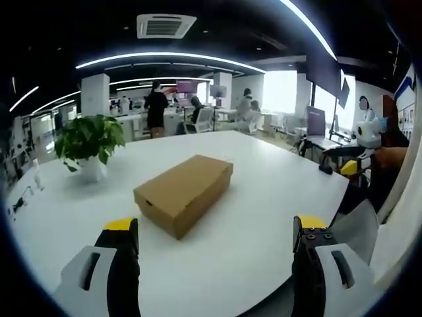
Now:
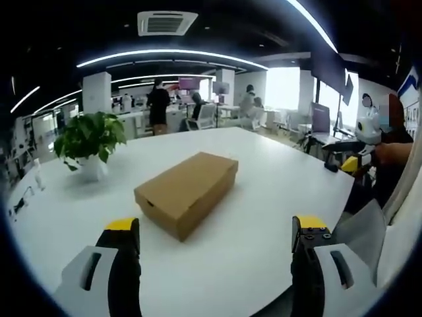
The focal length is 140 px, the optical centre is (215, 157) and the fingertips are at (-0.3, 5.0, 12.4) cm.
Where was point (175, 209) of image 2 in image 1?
[173, 207]
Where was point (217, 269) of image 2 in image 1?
[213, 267]
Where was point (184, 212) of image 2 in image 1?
[181, 211]
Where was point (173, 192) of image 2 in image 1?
[171, 192]
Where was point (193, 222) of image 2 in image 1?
[188, 223]
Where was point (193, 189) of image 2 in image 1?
[189, 190]
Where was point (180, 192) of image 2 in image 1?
[178, 192]
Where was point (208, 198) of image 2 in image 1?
[203, 198]
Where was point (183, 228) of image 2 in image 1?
[179, 227]
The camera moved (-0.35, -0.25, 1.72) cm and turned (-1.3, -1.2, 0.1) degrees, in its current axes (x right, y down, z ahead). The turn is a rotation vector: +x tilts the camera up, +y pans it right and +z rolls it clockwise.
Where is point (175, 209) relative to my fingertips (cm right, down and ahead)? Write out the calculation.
Same point in image 1: (173, 207)
Lens distortion: small
With the camera's turn undone = (173, 207) rotated by (1.3, 1.2, -0.1) degrees = (177, 203)
Disparity in y = 203 − 209 = -6 px, too small to triangulate
Depth by eye ≈ 25.8 cm
Right of the camera ≈ -8.1 cm
Down from the camera ≈ 10.4 cm
Offset = (right, down, depth) − fingertips = (-8.1, 10.4, 25.8) − (-0.3, 5.0, 12.4) = (-7.8, 5.4, 13.4) cm
If I closed now, would that point be between the fingertips? no
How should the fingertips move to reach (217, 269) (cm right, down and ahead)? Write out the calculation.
Same point in image 1: (213, 267)
Lens distortion: too large to triangulate
Depth by eye ≈ 21.4 cm
Right of the camera ≈ 0.4 cm
Down from the camera ≈ 22.6 cm
Offset = (right, down, depth) − fingertips = (0.4, 22.6, 21.4) − (-0.3, 5.0, 12.4) = (0.7, 17.6, 9.0) cm
If I closed now, would that point be between the fingertips? no
